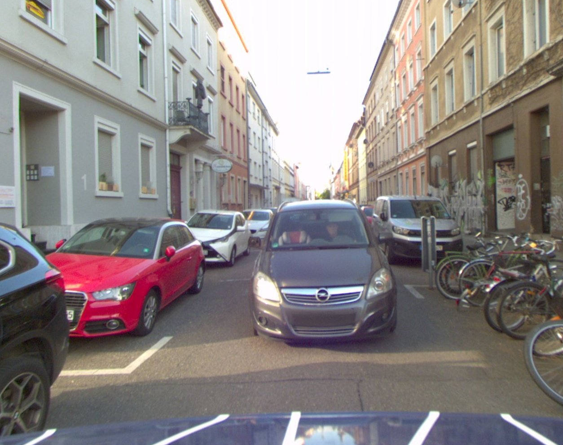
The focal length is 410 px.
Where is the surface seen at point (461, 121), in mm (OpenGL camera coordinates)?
(7700, 4323, -16914)

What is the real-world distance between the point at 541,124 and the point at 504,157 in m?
2.43

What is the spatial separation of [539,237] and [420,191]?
13.6m

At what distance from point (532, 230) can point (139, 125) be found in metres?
12.5

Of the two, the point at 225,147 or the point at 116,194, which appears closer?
the point at 116,194

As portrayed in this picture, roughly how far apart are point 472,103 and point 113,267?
1461 centimetres

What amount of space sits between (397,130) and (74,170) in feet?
84.8

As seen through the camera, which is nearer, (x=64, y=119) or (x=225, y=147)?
(x=64, y=119)

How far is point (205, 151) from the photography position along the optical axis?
20908mm

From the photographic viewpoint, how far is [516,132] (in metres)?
12.0

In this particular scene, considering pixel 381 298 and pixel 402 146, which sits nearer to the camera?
pixel 381 298

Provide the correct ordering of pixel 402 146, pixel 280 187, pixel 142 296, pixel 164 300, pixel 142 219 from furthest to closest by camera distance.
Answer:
pixel 280 187 > pixel 402 146 > pixel 142 219 > pixel 164 300 > pixel 142 296

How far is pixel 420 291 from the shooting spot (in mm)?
7770

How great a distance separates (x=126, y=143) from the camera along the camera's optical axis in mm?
12686

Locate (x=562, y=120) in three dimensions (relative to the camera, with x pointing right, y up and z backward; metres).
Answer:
(6.97, 2.52, -9.73)

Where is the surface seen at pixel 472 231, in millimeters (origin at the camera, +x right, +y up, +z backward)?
(7729, -329, -16140)

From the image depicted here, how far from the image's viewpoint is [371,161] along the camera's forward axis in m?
49.2

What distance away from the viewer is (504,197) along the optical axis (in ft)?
47.1

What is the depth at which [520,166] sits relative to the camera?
11914 mm

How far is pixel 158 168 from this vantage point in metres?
15.1

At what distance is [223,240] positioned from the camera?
10.8 m

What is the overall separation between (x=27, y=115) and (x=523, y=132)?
1308 cm

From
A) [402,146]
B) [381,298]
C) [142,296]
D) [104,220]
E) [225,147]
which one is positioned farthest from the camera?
[402,146]
